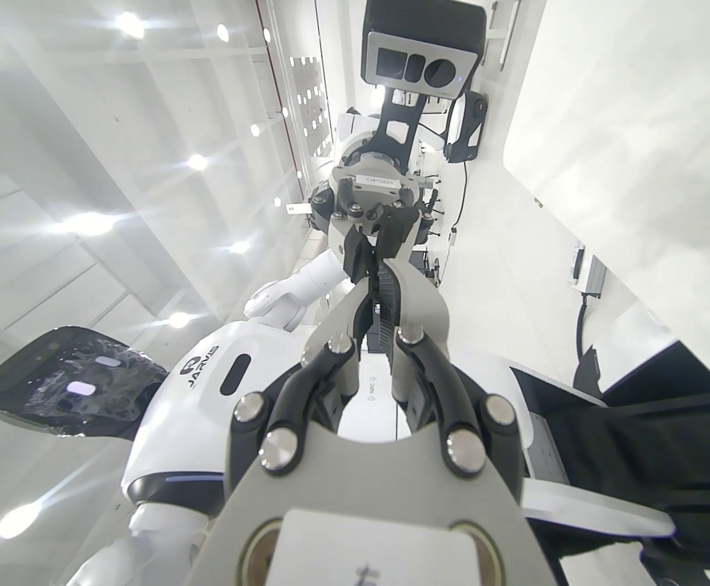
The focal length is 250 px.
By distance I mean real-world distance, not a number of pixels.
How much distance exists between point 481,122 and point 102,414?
3.241m

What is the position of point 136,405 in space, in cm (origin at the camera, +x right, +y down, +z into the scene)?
(-43.7, 24.0, 45.2)

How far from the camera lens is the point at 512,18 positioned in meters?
2.031

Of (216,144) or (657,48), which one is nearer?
(657,48)

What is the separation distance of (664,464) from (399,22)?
0.782m

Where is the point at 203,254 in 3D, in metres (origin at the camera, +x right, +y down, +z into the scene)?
(-3.257, -0.356, 4.643)

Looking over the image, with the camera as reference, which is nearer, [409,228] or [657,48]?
[409,228]

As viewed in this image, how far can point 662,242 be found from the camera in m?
0.249

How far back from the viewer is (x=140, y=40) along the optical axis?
3541 millimetres

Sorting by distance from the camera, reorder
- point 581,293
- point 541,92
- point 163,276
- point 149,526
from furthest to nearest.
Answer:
1. point 163,276
2. point 581,293
3. point 541,92
4. point 149,526

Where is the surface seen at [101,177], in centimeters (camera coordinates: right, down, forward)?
(-366.6, -129.0, 330.5)

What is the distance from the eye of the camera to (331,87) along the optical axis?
586.7cm

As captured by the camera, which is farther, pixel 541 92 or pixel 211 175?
pixel 211 175

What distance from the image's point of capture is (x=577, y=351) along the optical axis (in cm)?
120.8

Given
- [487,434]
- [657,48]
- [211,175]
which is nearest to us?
[487,434]

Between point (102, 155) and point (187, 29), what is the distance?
2.705 m

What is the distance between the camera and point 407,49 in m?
0.137

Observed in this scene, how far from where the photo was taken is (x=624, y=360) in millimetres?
615

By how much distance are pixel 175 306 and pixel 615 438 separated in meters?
5.657

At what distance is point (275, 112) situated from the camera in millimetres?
6178

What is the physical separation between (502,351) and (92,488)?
524.6cm

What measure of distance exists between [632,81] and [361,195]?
0.363m

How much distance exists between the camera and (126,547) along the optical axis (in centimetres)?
29.9
